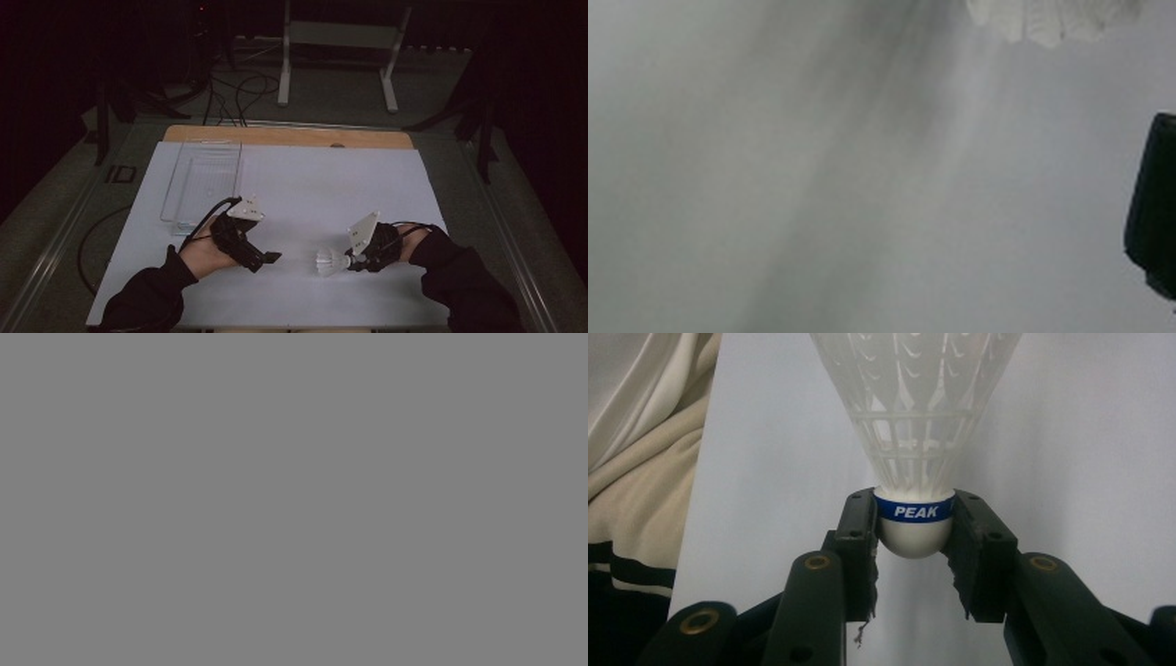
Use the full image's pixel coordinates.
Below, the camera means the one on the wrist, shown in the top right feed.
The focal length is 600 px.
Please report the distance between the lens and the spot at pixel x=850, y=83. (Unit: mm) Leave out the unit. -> 251
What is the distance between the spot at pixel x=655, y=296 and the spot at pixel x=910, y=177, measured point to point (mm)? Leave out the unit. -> 105
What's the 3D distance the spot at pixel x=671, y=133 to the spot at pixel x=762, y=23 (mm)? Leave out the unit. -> 65
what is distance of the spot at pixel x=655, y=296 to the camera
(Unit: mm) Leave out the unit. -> 199
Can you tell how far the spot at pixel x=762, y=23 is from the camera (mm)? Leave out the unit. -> 252
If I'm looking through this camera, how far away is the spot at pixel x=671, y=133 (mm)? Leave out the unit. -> 223
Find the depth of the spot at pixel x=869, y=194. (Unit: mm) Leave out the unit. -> 234
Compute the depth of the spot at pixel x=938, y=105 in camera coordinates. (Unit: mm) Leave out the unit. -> 257
